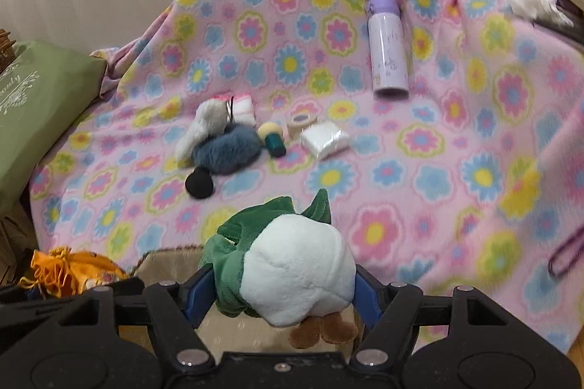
From the camera's view, which side of the tape roll near (297, 123) should I push, right or left, to slide it away from the lilac bottle near (389, 71)? right
After img = np.fliplr(img), which side of the lilac bottle near (389, 71) is the tape roll near (297, 123) on, left or right? right
